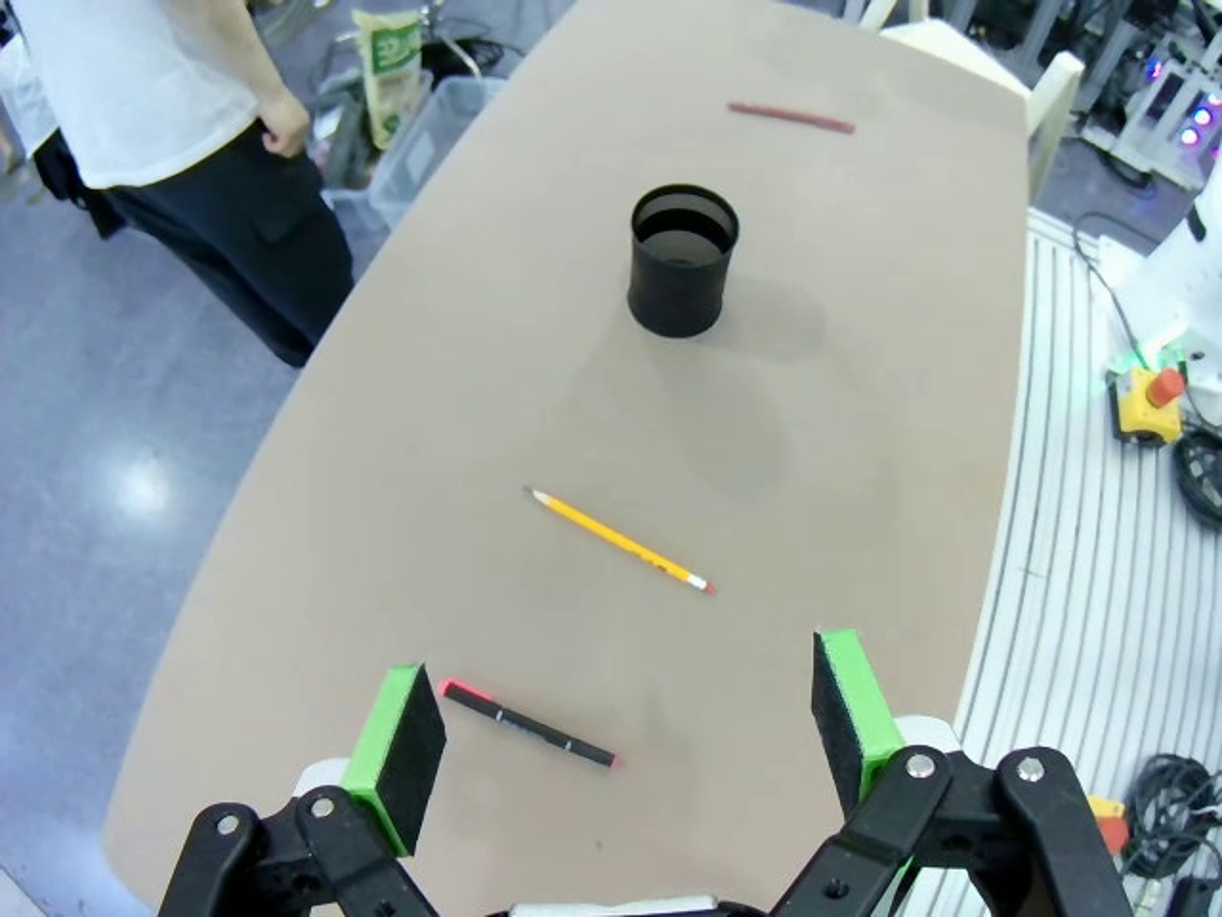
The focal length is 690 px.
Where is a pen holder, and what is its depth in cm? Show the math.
Position in the image: (684, 230)
Edge pixels: (660, 333), (693, 185)
Size in pixels = sqrt((693 - 660)**2 + (333 - 185)**2) = 152 px
Actual size ~ 12.5 cm
Depth = focal length * actual size / size in pixels = 690 * 12.5 / 152 = 56.7 cm
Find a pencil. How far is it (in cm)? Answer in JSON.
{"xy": [548, 501], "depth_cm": 52.1}
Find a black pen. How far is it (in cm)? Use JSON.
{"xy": [461, 692], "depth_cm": 46.6}
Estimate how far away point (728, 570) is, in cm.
50.6
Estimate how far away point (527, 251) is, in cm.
60.9
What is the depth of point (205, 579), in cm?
50.2
